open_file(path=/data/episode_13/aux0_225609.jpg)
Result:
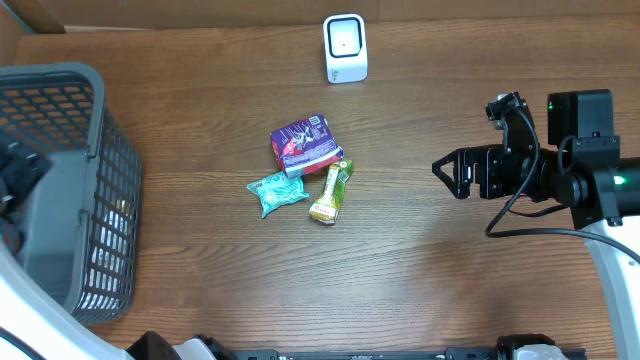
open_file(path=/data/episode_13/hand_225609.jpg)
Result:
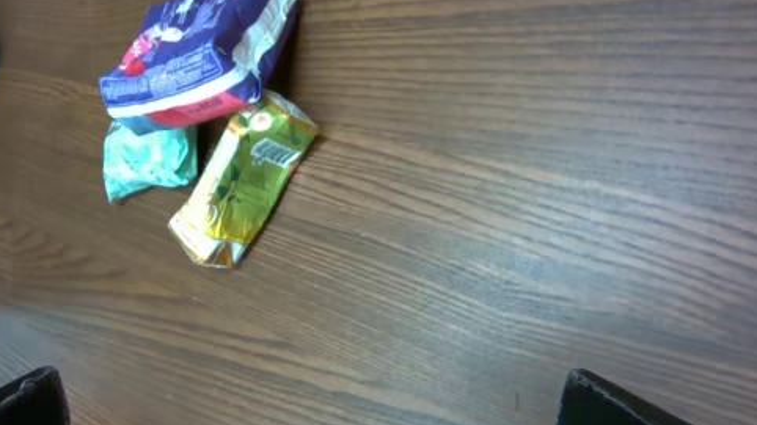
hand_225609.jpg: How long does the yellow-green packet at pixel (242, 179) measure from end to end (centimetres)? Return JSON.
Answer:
{"result_cm": 13.5}
